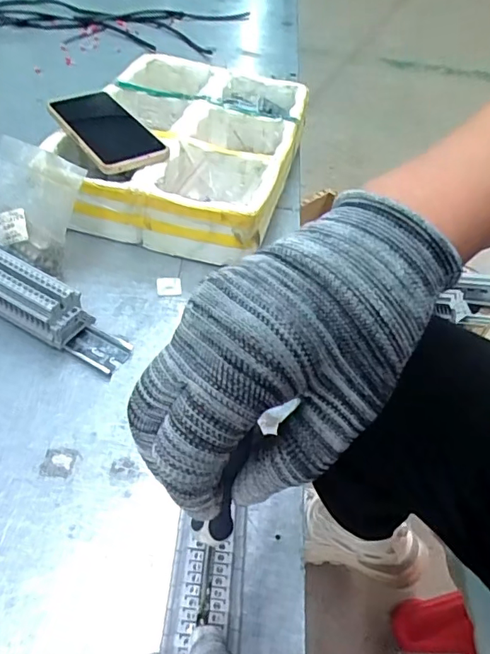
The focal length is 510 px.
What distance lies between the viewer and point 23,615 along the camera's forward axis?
0.30m

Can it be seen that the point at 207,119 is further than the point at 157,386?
Yes

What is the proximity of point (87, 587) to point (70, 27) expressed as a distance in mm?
1018

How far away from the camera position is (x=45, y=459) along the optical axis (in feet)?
1.24

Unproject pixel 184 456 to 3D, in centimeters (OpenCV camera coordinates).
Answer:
(-1.9, 4.0, 15.7)

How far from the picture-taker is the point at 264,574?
33.7 cm

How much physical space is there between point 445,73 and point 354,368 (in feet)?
7.74

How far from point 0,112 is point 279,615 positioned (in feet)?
2.43

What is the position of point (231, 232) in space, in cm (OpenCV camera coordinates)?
(-1.3, -9.4, 50.5)

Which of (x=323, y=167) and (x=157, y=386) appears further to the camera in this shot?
(x=323, y=167)

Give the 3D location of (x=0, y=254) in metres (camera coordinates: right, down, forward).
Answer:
(-0.219, -0.065, 0.451)

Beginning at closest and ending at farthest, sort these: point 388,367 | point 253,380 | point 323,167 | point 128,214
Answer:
1. point 253,380
2. point 388,367
3. point 128,214
4. point 323,167

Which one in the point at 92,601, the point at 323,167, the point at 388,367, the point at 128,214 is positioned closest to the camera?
the point at 388,367

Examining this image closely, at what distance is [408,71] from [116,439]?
222.5cm

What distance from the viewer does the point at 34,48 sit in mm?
897

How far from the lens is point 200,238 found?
52.2 centimetres

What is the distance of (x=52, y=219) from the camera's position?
0.47m

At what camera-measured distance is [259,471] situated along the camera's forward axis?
18.6 cm

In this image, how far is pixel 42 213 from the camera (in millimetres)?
471

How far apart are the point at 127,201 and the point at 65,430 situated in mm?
239

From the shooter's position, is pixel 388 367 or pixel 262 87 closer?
pixel 388 367

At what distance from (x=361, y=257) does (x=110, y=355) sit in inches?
12.52

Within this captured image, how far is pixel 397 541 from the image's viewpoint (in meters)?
0.66
